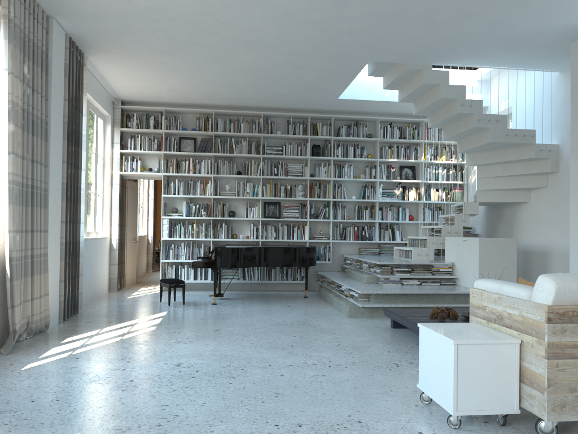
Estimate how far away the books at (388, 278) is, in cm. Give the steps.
Edges: (378, 279), (399, 279)
Actual size ≈ 30.2 cm
Size in pixels = 399 - 378 = 21 px
Focal length ≈ 500 px
Depth = focal length · actual size / size in pixels = 500 · 30.2 / 21 = 719.0 cm
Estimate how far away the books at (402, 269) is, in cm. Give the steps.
Edges: (393, 269), (410, 269)
Actual size ≈ 24.9 cm
Size in pixels = 410 - 393 = 17 px
Depth = focal length · actual size / size in pixels = 500 · 24.9 / 17 = 732.4 cm
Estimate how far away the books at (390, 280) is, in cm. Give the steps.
Edges: (377, 280), (401, 280)
Actual size ≈ 32.6 cm
Size in pixels = 401 - 377 = 24 px
Depth = focal length · actual size / size in pixels = 500 · 32.6 / 24 = 679.2 cm
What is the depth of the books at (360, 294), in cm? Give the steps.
Edges: (350, 292), (369, 295)
Actual size ≈ 25.0 cm
Size in pixels = √((369 - 350)² + (295 - 292)²) = 19 px
Depth = focal length · actual size / size in pixels = 500 · 25.0 / 19 = 657.9 cm
